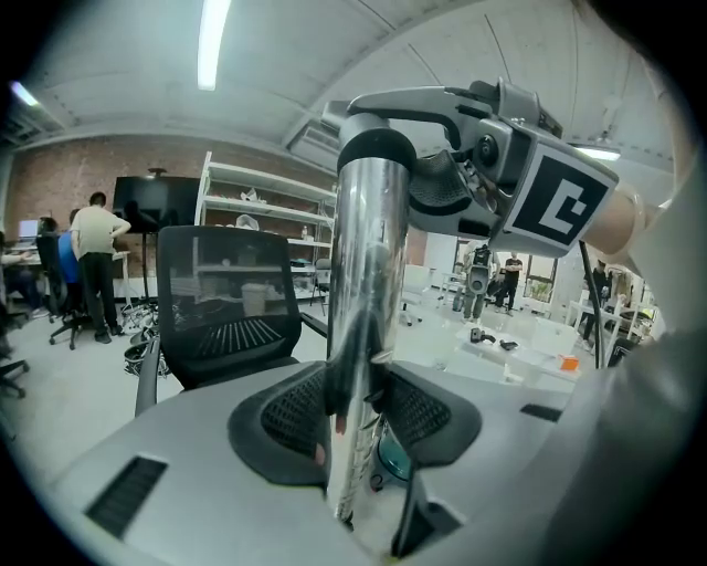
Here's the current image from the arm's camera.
* **depth to the spot at (230, 156):** 2.04m.
* **depth to the spot at (413, 236):** 5.93m.
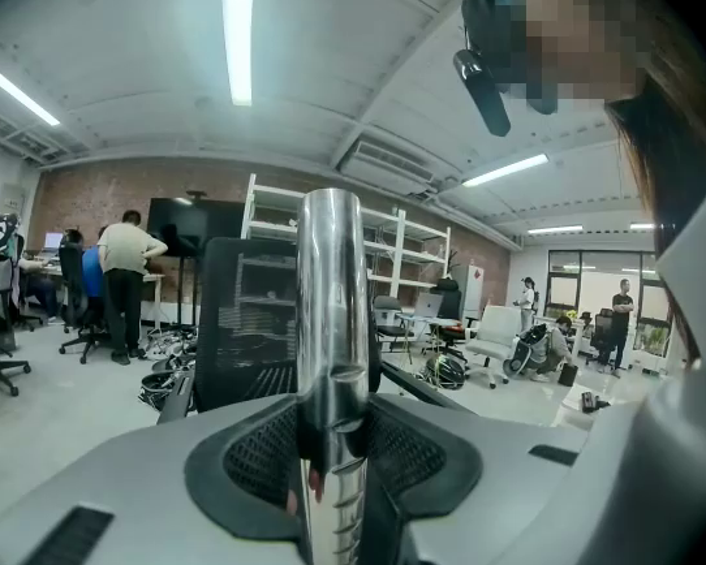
* **depth to the spot at (442, 162):** 2.79m.
* **depth to the spot at (442, 176):** 3.32m.
